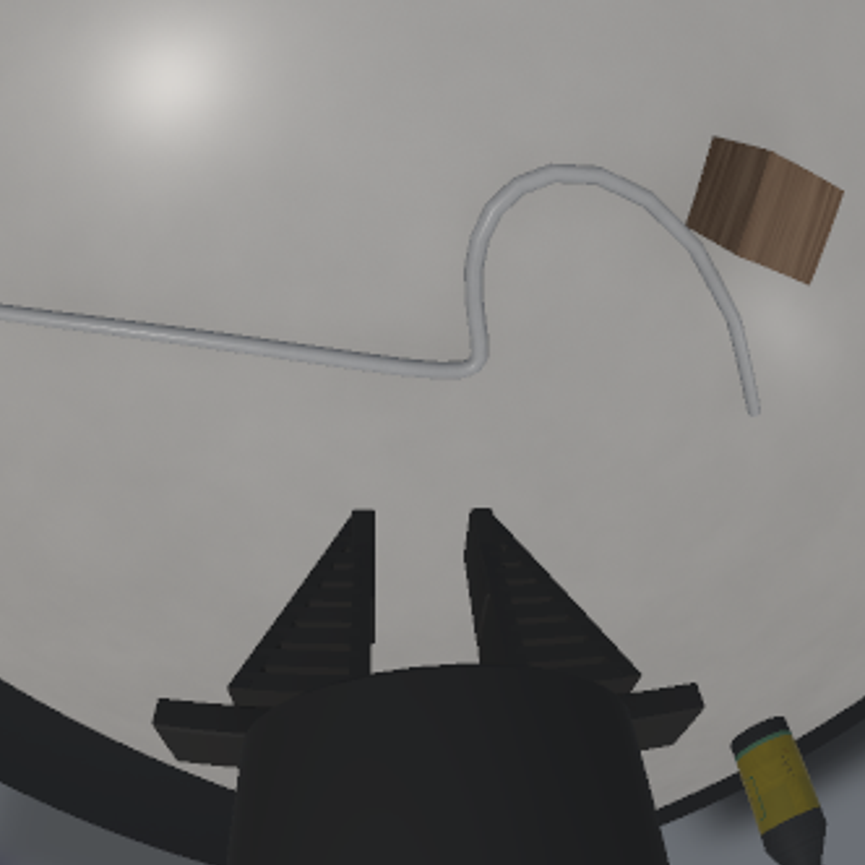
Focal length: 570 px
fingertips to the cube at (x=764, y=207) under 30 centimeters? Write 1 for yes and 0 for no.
1

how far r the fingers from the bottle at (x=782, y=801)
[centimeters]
43.8

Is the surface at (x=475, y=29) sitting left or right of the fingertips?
right

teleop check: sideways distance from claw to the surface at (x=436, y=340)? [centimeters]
right 0.9

